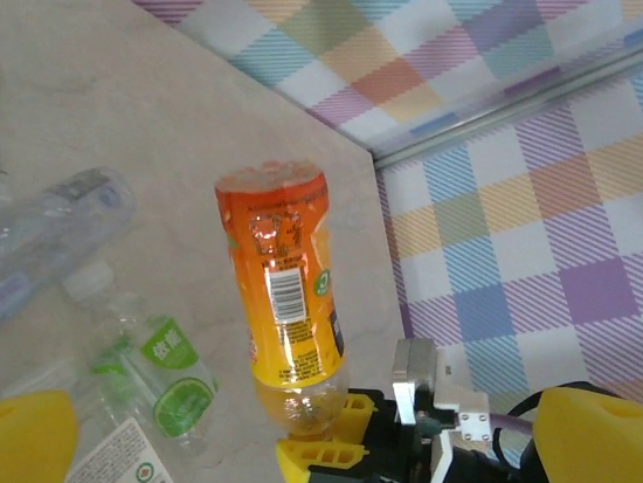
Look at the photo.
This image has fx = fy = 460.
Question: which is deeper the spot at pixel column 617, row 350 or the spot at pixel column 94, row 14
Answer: the spot at pixel column 617, row 350

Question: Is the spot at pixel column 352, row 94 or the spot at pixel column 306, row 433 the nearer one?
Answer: the spot at pixel column 306, row 433

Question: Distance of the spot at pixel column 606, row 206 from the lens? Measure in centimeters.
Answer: 73cm

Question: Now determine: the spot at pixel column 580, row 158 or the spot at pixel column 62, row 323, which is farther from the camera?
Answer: the spot at pixel column 580, row 158

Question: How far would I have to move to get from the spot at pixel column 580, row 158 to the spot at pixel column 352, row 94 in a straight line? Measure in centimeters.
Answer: 39cm

